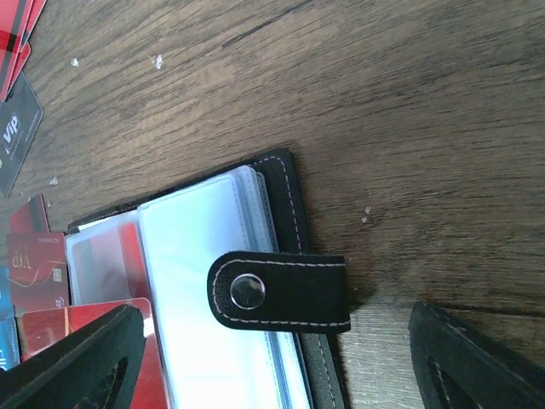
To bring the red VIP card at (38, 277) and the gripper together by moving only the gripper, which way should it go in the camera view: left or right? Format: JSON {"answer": "left"}
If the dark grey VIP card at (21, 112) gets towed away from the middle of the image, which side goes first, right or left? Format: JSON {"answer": "left"}
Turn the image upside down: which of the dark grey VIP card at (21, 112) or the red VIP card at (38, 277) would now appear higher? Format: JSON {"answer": "the red VIP card"}
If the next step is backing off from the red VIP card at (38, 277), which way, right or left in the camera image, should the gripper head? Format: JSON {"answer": "right"}
